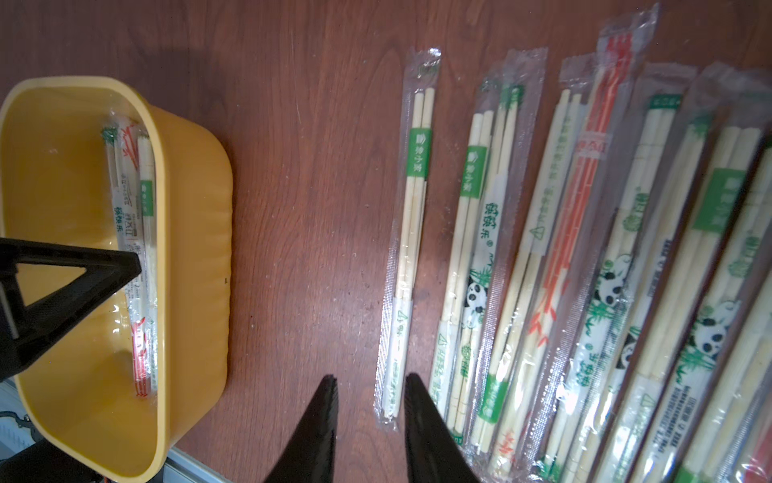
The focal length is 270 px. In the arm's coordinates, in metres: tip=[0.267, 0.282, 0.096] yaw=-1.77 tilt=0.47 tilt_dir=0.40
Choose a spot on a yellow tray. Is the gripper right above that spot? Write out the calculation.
Yellow tray: at (119, 431)
Spot straight below the gripper: (412, 314)
Error right in the picture ≈ -0.217 m
Error up in the picture ≈ -0.095 m
Picture right, in the arm's axes = (cos(yaw), sin(yaw)) = (cos(-1.77), sin(-1.77)) = (-0.198, -0.980)
Picture up, in the arm's axes = (-sin(yaw), cos(yaw)) = (0.980, -0.198)
Move = error right × picture right + error up × picture up = -0.217 × (-0.198, -0.980) + (-0.095) × (0.980, -0.198) = (-0.050, 0.231) m
New position = tip + move = (0.267, 0.282) + (-0.050, 0.231) = (0.217, 0.513) m
Distance to move = √((-0.050)² + 0.231²) = 0.236 m
Lined up (within 0.02 m)? 0.236 ≥ 0.02, so no
